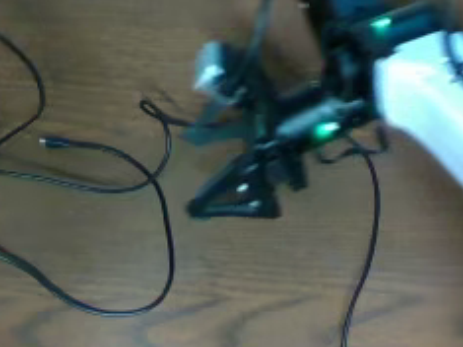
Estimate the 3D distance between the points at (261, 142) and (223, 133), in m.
0.120
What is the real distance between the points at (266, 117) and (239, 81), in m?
0.079
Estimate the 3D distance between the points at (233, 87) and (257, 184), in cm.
12.2
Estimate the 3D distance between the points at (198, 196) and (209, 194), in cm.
1.1
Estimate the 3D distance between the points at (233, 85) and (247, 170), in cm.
12.1
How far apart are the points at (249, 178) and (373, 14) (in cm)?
16.5
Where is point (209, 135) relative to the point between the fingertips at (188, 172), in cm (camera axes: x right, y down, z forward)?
2.1, -3.6, 3.2
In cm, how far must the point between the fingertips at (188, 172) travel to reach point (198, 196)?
5.6
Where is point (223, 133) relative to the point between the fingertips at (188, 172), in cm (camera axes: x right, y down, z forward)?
3.4, -3.8, 3.1
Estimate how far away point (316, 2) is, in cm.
75.2
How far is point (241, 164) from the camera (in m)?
0.729
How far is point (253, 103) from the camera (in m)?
0.830
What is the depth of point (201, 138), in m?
0.853
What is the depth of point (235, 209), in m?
0.771
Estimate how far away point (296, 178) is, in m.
0.757
